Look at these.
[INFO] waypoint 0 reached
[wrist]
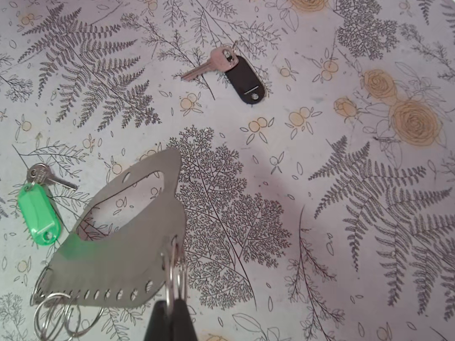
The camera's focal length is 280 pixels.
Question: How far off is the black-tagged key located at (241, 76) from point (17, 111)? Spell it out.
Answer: Twenty centimetres

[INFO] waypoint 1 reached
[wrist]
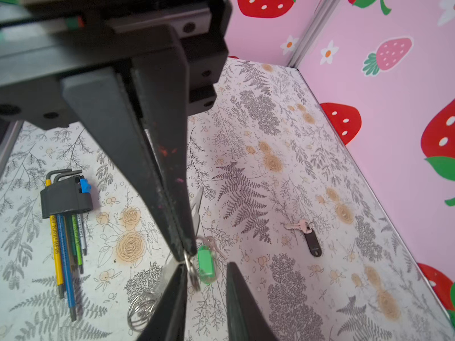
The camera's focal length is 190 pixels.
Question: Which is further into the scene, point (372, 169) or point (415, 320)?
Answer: Point (372, 169)

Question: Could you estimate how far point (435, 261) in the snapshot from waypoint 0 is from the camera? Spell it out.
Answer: Twenty-five centimetres

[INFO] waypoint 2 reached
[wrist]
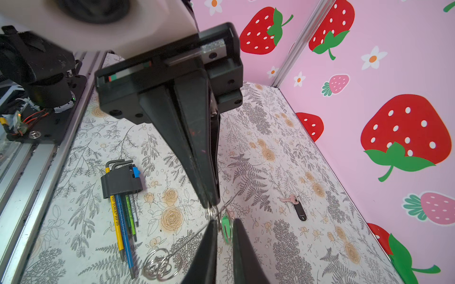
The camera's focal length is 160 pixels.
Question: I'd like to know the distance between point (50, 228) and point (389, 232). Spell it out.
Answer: Seventy-five centimetres

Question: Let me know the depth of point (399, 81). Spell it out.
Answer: Forty-three centimetres

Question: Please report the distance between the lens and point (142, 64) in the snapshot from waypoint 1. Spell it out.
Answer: Seven centimetres

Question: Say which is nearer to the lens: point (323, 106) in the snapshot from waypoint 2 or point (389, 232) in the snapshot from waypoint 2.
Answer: Point (389, 232) in the snapshot from waypoint 2

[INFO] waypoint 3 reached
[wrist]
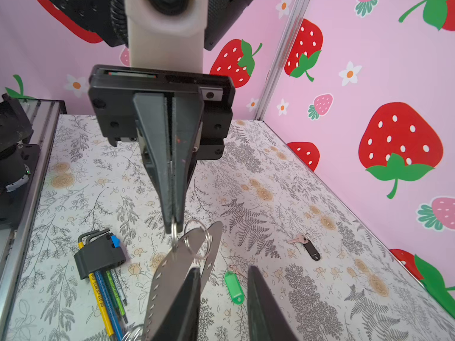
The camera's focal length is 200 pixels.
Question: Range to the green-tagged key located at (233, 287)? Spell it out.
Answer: Thirty-four centimetres

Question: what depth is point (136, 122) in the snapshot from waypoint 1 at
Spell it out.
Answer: Seven centimetres

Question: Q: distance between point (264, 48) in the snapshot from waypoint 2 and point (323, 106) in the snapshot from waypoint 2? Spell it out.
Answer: Thirty-four centimetres

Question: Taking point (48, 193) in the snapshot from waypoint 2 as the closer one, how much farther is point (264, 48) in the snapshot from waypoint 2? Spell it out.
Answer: Forty-five centimetres

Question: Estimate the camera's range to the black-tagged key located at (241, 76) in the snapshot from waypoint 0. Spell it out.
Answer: Twenty-six centimetres

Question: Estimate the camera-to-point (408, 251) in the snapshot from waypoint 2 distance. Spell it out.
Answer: Forty centimetres

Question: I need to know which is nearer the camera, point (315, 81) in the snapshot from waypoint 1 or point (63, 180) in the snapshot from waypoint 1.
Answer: Point (63, 180) in the snapshot from waypoint 1

